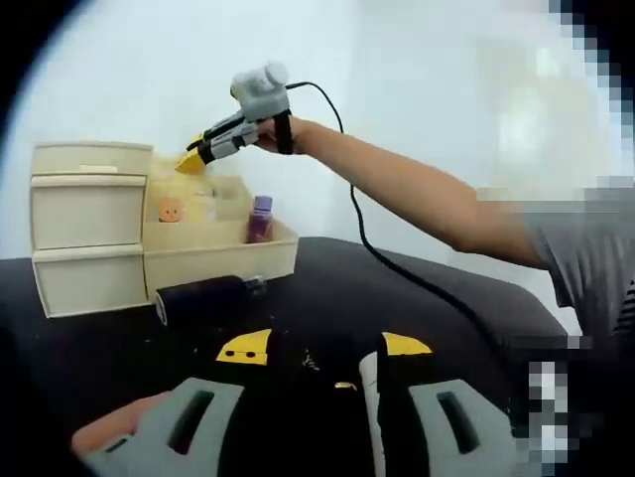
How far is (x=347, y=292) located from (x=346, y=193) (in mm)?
473

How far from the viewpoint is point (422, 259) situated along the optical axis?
549 mm

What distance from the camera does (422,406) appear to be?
0.044m

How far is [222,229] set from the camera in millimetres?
274

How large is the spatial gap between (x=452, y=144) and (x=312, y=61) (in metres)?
0.493

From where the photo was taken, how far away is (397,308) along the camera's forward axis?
24.0cm

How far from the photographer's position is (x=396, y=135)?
22.40 inches

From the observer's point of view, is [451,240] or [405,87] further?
[405,87]

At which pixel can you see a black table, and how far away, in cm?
(397, 308), 24.0 cm

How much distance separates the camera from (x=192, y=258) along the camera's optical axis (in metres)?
0.181

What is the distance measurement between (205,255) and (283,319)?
3.98 inches

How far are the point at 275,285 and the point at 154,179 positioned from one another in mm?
229

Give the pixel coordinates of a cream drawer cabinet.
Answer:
(89, 227)

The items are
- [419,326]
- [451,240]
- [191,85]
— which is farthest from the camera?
[191,85]

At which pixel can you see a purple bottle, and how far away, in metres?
(260, 220), 0.294 metres

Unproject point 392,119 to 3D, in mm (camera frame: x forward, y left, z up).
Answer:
(568, -227, 381)

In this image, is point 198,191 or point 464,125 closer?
point 198,191

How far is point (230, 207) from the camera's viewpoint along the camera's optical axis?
0.341m

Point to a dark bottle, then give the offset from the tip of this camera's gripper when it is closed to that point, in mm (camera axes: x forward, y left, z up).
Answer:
[203,298], offset (32, 99, -1)

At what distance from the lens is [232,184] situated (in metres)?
0.374

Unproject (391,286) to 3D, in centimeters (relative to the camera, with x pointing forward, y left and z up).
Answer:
(32.0, -11.3, -7.6)
